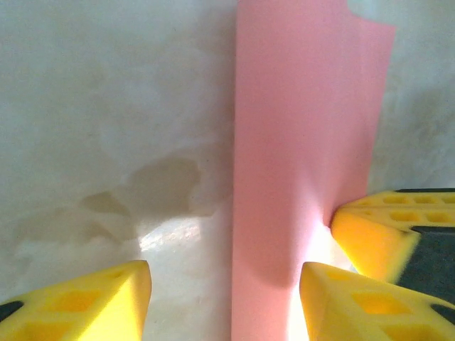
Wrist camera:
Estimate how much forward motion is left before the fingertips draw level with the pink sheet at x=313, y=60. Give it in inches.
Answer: 1.9 in or so.
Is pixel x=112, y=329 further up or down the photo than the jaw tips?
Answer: In the photo, pixel x=112, y=329 appears further down.
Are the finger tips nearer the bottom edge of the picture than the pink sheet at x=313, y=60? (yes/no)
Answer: Yes.
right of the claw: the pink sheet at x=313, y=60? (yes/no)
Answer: Yes
